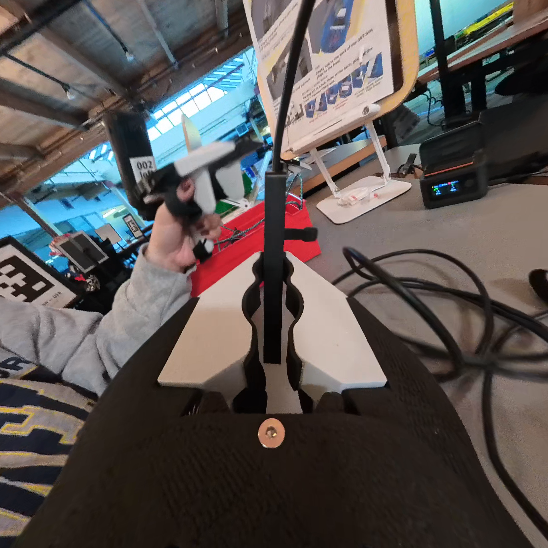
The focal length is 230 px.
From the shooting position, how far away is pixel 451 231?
0.984 feet

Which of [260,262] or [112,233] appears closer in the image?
[260,262]

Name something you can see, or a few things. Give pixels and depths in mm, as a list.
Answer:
- grey table [415,225]: 350 mm
- small screen [445,188]: 335 mm
- white stand [363,199]: 523 mm
- red bin [233,259]: 389 mm
- slim black USB hub [273,296]: 124 mm

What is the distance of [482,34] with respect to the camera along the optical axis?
299.4 cm

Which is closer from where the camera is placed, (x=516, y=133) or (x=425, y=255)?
(x=425, y=255)

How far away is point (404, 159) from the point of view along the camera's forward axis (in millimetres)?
615

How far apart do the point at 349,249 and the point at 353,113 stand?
29.5 centimetres

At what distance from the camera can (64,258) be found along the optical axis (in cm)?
451.8

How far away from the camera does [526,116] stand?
367 millimetres

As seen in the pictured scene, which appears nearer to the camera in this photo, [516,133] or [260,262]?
[260,262]

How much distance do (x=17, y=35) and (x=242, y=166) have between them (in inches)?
108.83

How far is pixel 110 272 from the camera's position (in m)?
2.34

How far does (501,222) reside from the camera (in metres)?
0.27

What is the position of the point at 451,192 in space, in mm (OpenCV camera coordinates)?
(258, -118, 335)

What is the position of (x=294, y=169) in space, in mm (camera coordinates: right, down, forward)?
(82, -404, 894)

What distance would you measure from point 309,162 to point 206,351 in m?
1.15

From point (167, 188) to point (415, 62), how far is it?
411mm

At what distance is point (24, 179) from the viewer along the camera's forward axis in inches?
191.88
